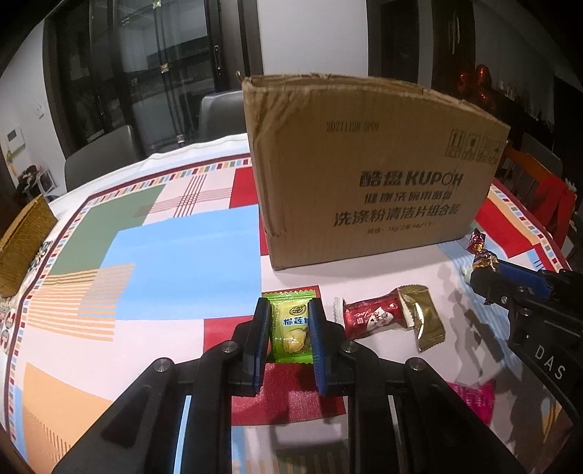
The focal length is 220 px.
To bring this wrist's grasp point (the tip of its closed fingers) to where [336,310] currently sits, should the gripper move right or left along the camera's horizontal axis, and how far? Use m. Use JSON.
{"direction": "right", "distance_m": 0.035}

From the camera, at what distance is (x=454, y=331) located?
13.9cm

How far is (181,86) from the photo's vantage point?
96.7 centimetres

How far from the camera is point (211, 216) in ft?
0.87

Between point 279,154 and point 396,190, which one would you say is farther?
point 396,190

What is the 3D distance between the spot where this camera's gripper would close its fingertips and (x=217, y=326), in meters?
0.07

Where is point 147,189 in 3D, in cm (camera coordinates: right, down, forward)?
(-26.6, -11.1, 35.3)

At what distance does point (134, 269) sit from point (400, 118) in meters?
0.28

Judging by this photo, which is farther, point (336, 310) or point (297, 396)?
point (336, 310)

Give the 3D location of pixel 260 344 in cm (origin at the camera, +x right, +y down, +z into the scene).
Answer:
(-1.1, 3.7, 8.0)

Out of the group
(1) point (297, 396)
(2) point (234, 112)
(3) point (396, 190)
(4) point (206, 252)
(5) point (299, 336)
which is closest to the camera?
(5) point (299, 336)

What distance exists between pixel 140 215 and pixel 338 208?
0.30m

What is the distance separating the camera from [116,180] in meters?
0.43

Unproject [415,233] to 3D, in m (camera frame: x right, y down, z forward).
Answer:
(0.119, -0.013, 0.188)

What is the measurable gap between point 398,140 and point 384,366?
12.6 centimetres

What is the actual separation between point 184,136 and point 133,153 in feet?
2.63

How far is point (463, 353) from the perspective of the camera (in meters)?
0.12

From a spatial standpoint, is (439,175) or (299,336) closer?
(299,336)

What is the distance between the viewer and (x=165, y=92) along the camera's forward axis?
3.166ft

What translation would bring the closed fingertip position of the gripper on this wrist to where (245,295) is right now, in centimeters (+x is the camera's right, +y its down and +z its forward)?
(-3.6, 0.5, 5.2)

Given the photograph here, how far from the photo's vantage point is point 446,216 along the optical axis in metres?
0.17

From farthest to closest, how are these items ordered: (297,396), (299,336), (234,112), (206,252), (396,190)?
(234,112) > (206,252) > (396,190) > (297,396) > (299,336)

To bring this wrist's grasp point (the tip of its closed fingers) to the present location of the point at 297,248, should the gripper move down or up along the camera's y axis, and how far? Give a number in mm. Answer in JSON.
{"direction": "up", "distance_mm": 34}

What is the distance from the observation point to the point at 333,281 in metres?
0.19

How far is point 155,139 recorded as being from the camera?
1.18 m

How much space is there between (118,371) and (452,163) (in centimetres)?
32.2

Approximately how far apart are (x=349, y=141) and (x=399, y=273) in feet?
0.42
